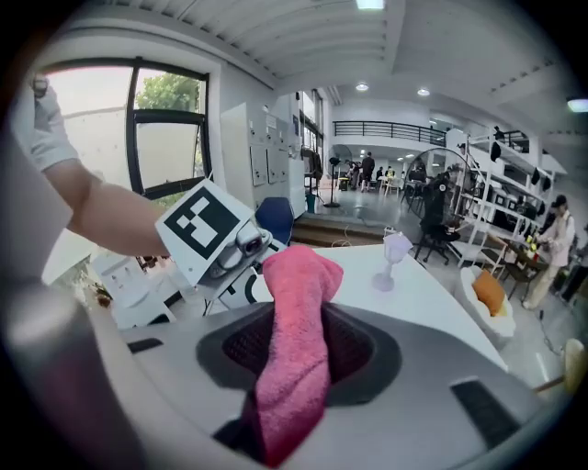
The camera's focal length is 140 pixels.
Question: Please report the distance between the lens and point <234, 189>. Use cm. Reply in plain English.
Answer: The estimated depth of point <234, 189> from the camera is 153.1 centimetres.

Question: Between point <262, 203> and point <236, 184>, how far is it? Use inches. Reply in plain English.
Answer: A string stretched from point <236, 184> to point <262, 203> would measure 15.4 inches.

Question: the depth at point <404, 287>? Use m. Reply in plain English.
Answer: The distance between the lens and point <404, 287> is 0.381 metres.

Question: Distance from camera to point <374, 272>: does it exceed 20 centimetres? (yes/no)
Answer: Yes.

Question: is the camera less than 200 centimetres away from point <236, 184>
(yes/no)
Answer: Yes.

